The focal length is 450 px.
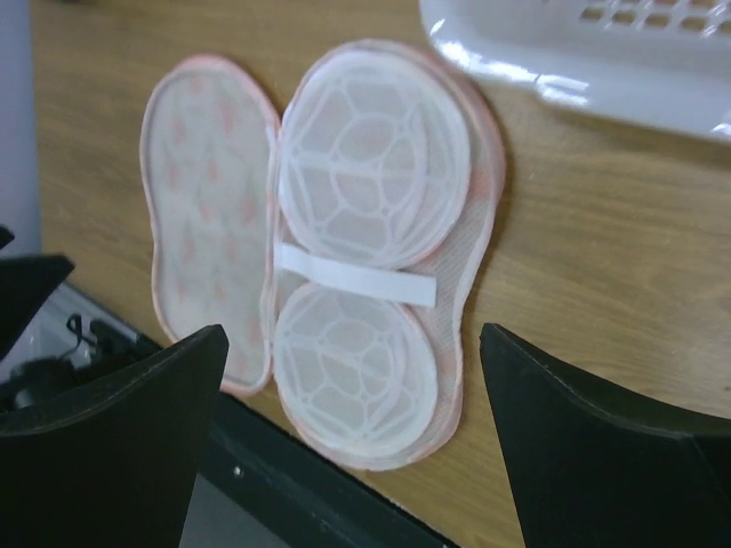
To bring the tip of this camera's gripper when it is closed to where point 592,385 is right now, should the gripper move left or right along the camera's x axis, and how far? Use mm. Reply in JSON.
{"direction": "right", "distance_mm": 51}

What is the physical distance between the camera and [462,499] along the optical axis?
1.149 ft

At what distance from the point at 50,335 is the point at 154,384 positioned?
0.720 m

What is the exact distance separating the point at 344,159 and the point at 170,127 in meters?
0.217

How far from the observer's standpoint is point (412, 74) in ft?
0.950

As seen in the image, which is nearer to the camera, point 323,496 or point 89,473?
point 89,473

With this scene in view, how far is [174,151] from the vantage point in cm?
44.2

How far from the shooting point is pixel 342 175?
0.329 meters

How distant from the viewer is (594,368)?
11.00 inches

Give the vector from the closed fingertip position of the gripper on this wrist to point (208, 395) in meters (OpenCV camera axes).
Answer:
(-0.042, 0.016, -0.015)

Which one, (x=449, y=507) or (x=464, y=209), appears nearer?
(x=464, y=209)

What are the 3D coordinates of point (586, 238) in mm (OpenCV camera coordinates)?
(130, -23, 267)

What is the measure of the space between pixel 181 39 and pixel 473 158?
1.007ft

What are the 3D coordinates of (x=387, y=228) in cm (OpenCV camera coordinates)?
(1.3, -3.3, 31.0)

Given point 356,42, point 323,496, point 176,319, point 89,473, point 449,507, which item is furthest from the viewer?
point 176,319

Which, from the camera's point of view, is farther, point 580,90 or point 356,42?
point 356,42

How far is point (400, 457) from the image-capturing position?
0.366 meters

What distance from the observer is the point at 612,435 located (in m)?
0.068

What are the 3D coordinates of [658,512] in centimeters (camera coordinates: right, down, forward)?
(4.0, 3.2, 6.1)

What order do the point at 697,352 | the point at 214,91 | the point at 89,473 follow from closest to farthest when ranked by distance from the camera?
the point at 89,473 < the point at 697,352 < the point at 214,91

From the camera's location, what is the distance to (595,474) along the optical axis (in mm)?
74

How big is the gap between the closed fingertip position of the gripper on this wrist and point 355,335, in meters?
0.212

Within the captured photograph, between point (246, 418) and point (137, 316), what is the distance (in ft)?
0.633

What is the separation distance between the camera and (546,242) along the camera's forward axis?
0.279m

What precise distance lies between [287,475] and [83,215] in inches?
15.98

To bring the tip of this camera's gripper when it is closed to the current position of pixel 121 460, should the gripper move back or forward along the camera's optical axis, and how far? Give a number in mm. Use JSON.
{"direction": "back", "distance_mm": 62}

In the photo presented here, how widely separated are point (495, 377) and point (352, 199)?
217 millimetres
